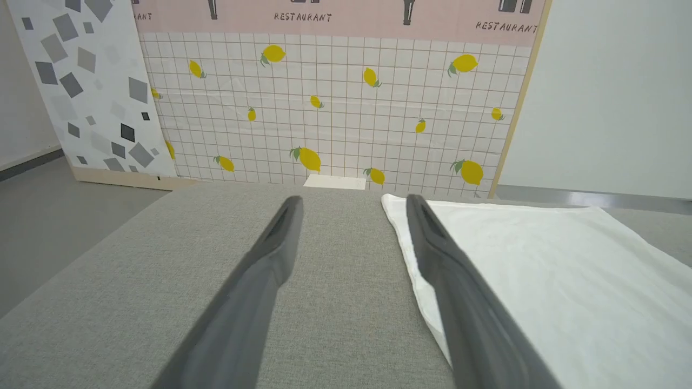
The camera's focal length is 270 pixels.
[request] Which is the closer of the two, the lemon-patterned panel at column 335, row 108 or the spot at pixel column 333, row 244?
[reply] That would be the spot at pixel column 333, row 244.
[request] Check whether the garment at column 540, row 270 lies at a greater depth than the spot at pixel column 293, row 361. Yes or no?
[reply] yes
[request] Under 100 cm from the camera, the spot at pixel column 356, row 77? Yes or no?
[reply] yes
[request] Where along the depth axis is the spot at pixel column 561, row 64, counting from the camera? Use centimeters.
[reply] Approximately 90.1 cm.
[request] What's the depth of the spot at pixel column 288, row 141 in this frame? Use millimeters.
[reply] Estimated at 985 mm.
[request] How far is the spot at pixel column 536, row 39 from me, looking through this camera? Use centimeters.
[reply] Close to 74.1 cm.
